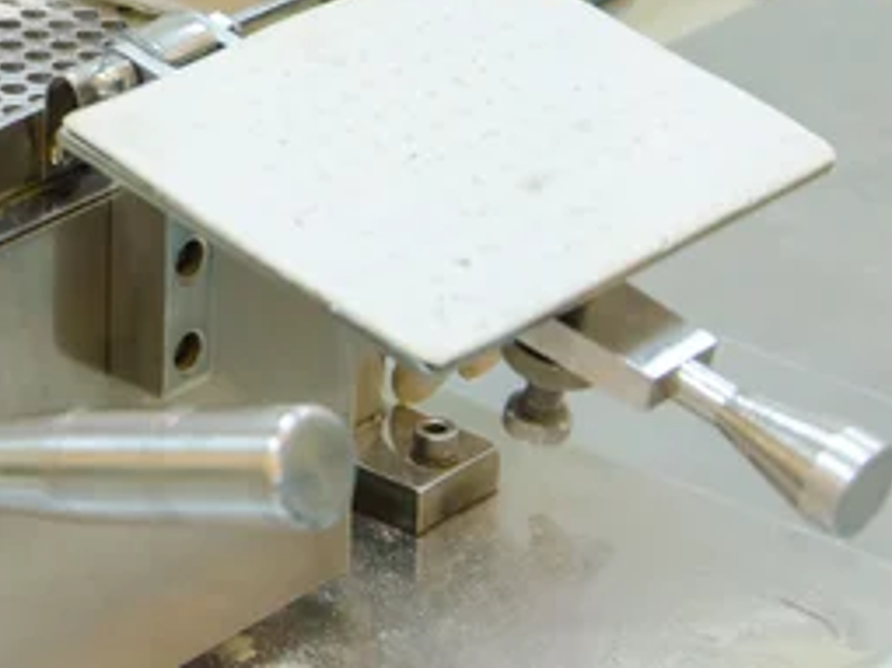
What depth does the camera see the speckled white plate at (449, 152) at?
A) 352.4 cm
B) 173.8 cm
C) 42.3 cm
D) 85.8 cm
D
